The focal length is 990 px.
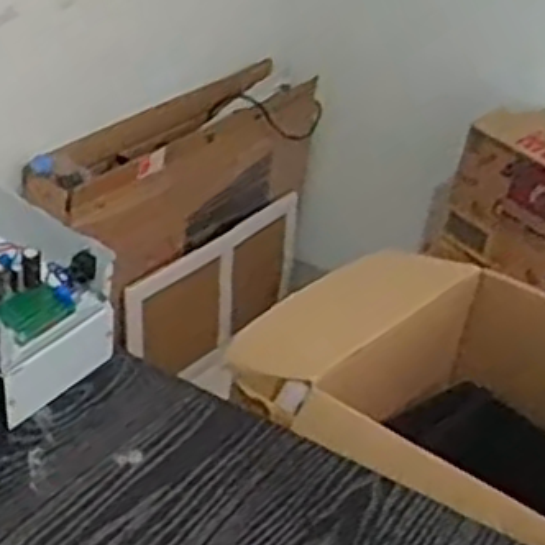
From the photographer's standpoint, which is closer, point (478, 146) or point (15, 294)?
point (15, 294)

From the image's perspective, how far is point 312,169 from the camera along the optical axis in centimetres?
224.9

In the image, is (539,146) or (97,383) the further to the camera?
(539,146)

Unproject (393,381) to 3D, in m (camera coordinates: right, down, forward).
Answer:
(0.170, 0.156, 1.428)

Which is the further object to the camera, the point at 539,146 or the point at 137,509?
the point at 539,146

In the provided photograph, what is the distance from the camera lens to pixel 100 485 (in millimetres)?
798

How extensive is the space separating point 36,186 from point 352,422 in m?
0.923

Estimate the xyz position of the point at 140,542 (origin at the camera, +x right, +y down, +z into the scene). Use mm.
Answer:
(-103, 212, 754)

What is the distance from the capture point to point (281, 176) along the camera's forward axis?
7.020 ft

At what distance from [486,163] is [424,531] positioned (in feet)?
4.095

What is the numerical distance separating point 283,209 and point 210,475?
137.3cm

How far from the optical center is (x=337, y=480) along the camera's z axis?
0.846m

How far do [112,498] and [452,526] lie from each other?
0.281 m

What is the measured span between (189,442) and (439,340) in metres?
0.568

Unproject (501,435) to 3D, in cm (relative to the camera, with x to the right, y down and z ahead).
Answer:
(27.5, 19.9, 122.3)

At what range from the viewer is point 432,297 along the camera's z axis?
131.7 cm

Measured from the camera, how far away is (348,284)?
1.399m

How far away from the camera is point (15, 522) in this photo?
0.751 m

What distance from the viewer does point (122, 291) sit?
1.840 m

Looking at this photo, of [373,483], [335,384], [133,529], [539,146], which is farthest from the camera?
[539,146]

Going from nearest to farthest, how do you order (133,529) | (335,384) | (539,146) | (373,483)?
(133,529) → (373,483) → (335,384) → (539,146)

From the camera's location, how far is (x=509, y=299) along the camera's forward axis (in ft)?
3.963

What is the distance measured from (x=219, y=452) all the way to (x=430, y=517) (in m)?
0.184
